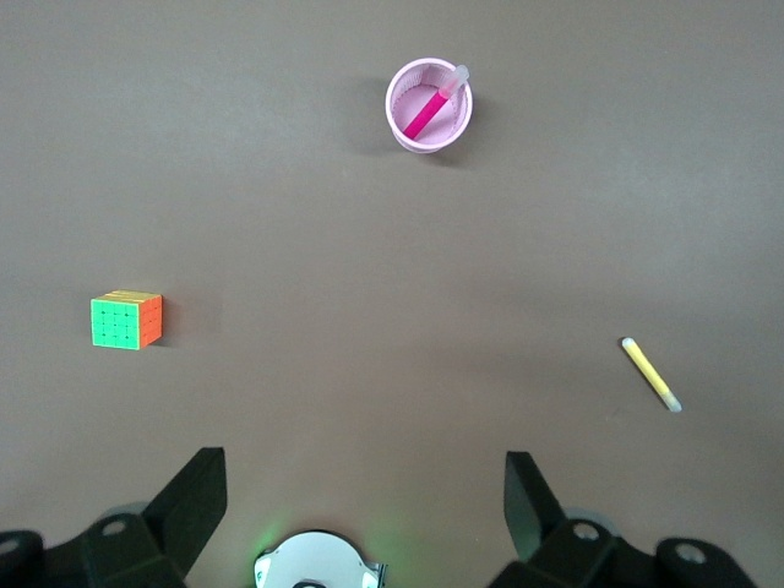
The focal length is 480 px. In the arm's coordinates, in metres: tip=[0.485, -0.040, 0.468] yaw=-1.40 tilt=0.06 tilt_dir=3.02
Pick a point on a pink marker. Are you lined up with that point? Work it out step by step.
Pink marker: pixel (456, 79)
Where the gripper would land: (394, 293)
Gap right in the picture ≈ 0.070 m
Gap up in the picture ≈ 0.234 m
Picture right, in the arm's axes = (cos(yaw), sin(yaw)) = (cos(-1.40), sin(-1.40)) = (0.170, -0.985)
Picture up, in the arm's axes = (-sin(yaw), cos(yaw)) = (0.985, 0.170)
Move = gap right · picture right + gap up · picture up = 0.070 · (0.170, -0.985) + 0.234 · (0.985, 0.170) = (0.242, -0.029) m
Target = tip + move = (0.485, -0.040) + (0.242, -0.029) = (0.727, -0.069) m
Distance to move = √(0.242² + (-0.029)²) = 0.244 m
Lined up (within 0.02 m)? 0.244 ≥ 0.02, so no
